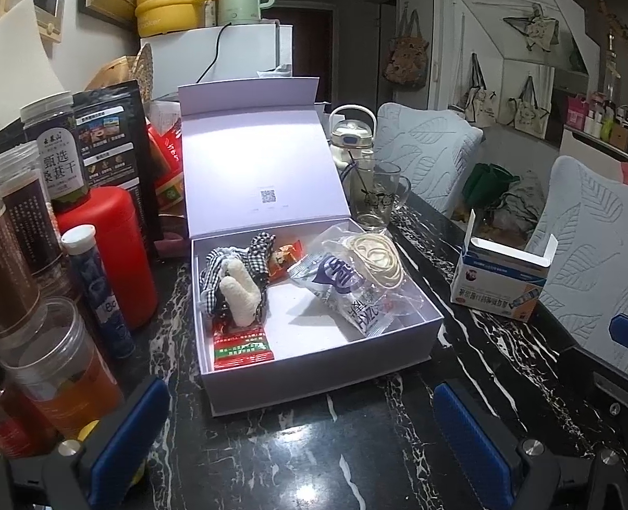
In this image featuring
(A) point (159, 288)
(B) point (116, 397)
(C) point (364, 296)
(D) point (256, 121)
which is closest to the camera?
(B) point (116, 397)

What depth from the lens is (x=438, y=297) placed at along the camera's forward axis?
1.302 feet

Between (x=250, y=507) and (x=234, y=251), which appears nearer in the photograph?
(x=250, y=507)

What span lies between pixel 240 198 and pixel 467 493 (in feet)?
1.378

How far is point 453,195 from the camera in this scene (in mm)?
661

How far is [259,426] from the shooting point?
0.237 m

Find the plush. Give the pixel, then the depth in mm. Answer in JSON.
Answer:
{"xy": [240, 291], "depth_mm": 298}

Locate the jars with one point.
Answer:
(3,268)

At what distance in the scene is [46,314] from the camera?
178mm

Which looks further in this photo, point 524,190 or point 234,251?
point 524,190

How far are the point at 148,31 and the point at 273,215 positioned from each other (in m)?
0.884

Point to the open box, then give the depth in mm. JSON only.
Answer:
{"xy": [316, 330], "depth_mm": 336}

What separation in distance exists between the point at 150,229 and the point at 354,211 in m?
0.331

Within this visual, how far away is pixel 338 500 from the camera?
18.3cm

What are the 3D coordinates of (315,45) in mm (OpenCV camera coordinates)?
(46, -2571, 3296)

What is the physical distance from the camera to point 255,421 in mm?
241

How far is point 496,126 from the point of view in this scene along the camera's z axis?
198.5 centimetres

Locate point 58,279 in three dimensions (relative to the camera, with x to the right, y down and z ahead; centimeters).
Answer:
(-21.6, 1.5, 20.7)

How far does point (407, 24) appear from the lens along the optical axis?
192.5 cm

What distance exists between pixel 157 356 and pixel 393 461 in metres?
0.251

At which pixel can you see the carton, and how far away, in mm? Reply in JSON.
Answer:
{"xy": [501, 281], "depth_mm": 346}
